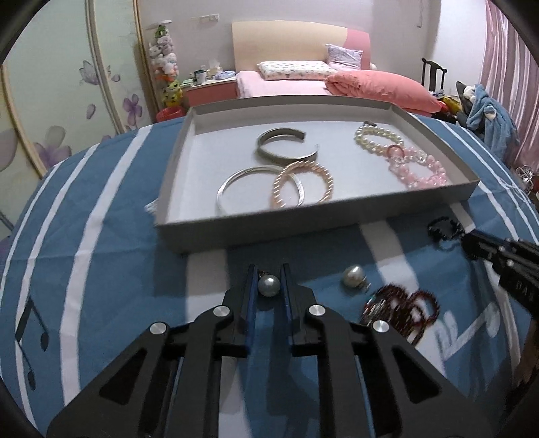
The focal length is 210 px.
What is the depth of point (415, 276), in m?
0.118
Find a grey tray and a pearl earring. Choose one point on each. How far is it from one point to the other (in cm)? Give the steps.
Grey tray: at (235, 232), depth ~ 12.5 cm
Pearl earring: at (268, 285), depth ~ 11.4 cm
Offset across the image ~ 3.6 cm
Depth offset = 12.5 - 11.4 = 1.1 cm
Total distance = sqrt(offset across the image**2 + depth offset**2) = sqrt(3.6**2 + 1.1**2) = 3.8 cm
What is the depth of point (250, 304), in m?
0.081
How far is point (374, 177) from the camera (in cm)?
18.4
